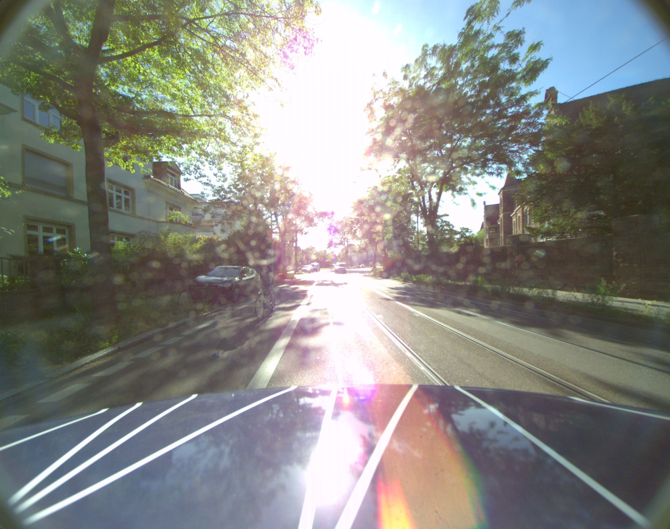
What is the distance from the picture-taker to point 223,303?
1060 centimetres

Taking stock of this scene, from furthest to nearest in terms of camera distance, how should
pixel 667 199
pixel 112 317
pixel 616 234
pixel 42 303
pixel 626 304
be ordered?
pixel 667 199
pixel 616 234
pixel 626 304
pixel 42 303
pixel 112 317

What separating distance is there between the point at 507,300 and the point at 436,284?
5.89 m

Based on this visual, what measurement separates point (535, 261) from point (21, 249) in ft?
77.5

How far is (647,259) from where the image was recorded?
757 centimetres

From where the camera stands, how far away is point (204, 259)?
21.4 m

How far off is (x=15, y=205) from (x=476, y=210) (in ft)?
81.8

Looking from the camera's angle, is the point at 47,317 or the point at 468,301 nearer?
the point at 47,317

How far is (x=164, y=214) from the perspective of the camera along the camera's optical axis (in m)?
19.4

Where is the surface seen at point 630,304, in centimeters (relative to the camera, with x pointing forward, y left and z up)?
(761, -951, -121)

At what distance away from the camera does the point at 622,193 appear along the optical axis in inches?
419

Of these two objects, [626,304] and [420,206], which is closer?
[626,304]

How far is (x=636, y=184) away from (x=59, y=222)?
27.2 metres

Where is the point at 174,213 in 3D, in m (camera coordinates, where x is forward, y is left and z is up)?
(20.91, 14.42, 4.74)

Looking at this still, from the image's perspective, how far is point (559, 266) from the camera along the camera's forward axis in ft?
34.3

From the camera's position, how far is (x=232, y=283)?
1011cm

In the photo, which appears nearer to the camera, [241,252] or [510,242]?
[510,242]

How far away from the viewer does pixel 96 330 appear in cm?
514

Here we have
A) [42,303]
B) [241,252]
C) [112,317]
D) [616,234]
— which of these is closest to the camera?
[112,317]

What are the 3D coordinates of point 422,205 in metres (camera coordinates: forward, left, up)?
(15.37, -5.61, 3.99)

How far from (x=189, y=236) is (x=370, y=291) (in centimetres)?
1514

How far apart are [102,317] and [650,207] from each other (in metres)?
20.9

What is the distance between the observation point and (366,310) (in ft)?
27.8
